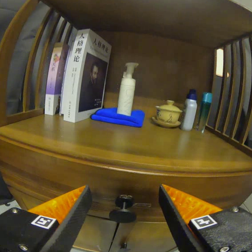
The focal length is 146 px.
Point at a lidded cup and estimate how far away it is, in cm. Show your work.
Location: (168, 114)
Edges: (156, 111), (182, 111)
Span in the image = 182 − 156 = 26 px
Real span ≈ 7.4 cm
Depth = focal length × real span ÷ span in the image = 146 × 7.4 ÷ 26 = 41.6 cm
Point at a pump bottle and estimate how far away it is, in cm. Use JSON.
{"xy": [126, 90], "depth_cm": 40.0}
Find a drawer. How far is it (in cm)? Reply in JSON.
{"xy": [45, 178], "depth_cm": 19.2}
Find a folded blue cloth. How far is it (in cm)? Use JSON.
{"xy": [118, 117], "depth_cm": 37.2}
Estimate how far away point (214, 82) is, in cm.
43.4
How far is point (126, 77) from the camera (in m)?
0.401
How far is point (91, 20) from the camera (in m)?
0.338
